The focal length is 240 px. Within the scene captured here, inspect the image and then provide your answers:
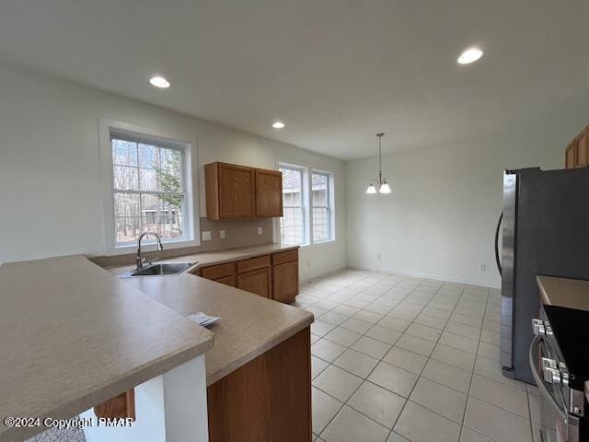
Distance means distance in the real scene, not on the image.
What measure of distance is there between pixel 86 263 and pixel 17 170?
41.0 inches

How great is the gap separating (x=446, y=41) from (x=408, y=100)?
1.00 metres

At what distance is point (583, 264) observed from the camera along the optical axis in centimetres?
180

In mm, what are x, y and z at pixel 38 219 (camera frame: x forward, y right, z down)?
(2154, -2270, -12)

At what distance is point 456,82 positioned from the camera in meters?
2.45

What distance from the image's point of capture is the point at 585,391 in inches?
29.7

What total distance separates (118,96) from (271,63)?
1.74 m

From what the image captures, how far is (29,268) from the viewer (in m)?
1.79

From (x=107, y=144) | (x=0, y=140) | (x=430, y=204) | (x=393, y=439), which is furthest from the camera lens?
(x=430, y=204)

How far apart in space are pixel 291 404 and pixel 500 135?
513 cm

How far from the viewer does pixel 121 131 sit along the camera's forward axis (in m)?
2.63

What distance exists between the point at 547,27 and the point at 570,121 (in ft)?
9.29

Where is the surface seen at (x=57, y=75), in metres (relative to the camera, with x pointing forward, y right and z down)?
(2.21, -2.15, -1.32)

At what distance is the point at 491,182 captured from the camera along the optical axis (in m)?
4.21

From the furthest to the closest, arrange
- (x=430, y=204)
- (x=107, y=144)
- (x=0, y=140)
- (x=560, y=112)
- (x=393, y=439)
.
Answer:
(x=430, y=204)
(x=560, y=112)
(x=107, y=144)
(x=0, y=140)
(x=393, y=439)

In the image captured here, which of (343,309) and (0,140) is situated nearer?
(0,140)

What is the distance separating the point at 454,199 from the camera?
4625mm

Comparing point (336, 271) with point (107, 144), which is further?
point (336, 271)

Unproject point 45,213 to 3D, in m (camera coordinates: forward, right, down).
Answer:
(2.19, -2.24, -0.07)

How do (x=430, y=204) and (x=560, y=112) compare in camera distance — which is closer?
(x=560, y=112)

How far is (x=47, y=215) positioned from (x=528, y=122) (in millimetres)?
6099

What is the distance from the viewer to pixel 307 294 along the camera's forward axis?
4230mm

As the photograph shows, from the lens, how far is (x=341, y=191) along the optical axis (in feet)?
19.8
